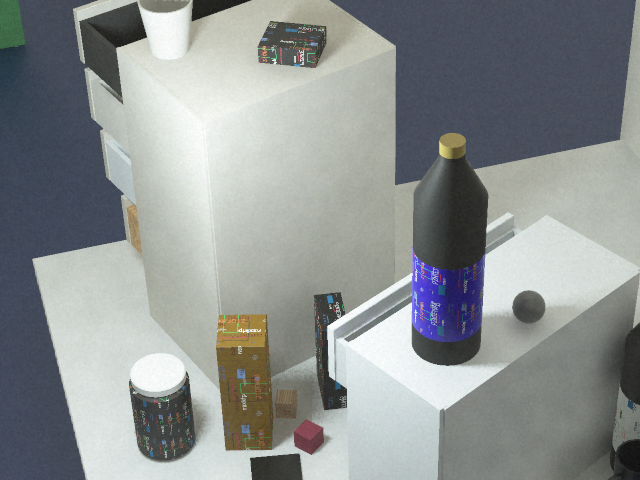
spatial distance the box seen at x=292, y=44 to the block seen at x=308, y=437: 1.9 feet
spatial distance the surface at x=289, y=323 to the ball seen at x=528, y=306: 1.7 feet
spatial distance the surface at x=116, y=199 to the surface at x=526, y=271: 6.8 feet
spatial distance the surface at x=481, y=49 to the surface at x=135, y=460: 8.3 feet
